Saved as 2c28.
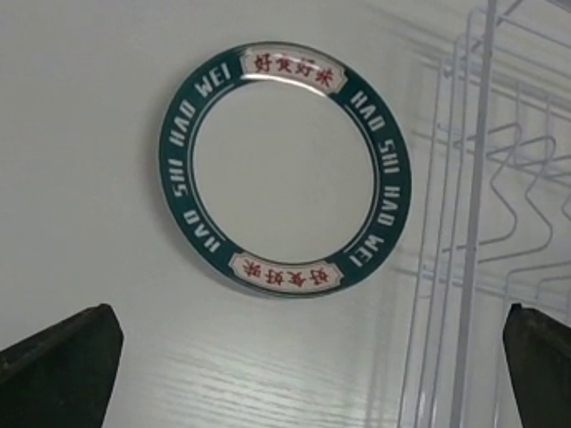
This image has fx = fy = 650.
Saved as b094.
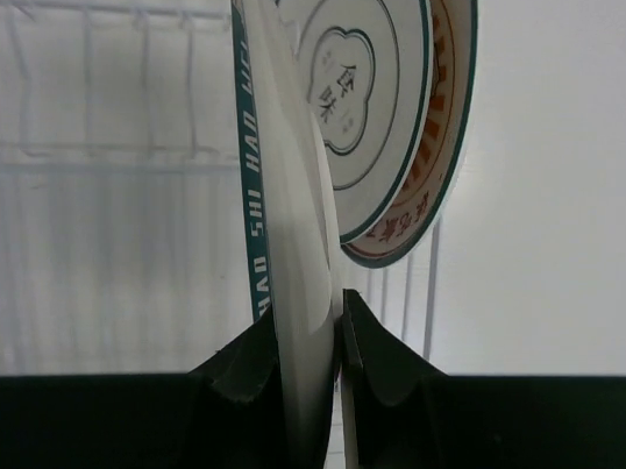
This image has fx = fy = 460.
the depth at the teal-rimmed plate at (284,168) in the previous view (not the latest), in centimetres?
It's roughly 45.3 centimeters from the lens.
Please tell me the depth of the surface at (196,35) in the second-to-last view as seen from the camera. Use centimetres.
Around 45.7 centimeters.
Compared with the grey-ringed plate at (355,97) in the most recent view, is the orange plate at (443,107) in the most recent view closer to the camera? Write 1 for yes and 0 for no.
1
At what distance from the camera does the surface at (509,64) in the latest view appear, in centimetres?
Close to 36.9 centimeters.
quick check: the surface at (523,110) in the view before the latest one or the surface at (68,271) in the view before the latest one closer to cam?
The surface at (68,271) in the view before the latest one.
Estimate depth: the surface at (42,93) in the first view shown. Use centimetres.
About 41.4 centimeters from the camera.
